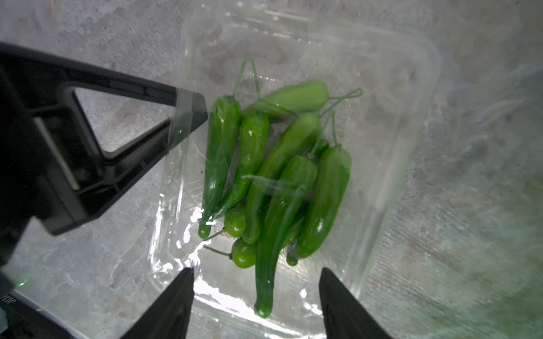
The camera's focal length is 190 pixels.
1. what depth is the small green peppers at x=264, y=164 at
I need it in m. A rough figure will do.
0.13 m
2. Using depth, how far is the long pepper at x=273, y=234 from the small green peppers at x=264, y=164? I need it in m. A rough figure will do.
0.05 m
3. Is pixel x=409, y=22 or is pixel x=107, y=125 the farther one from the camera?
Pixel x=107, y=125
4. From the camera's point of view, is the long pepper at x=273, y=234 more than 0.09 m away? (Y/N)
Y
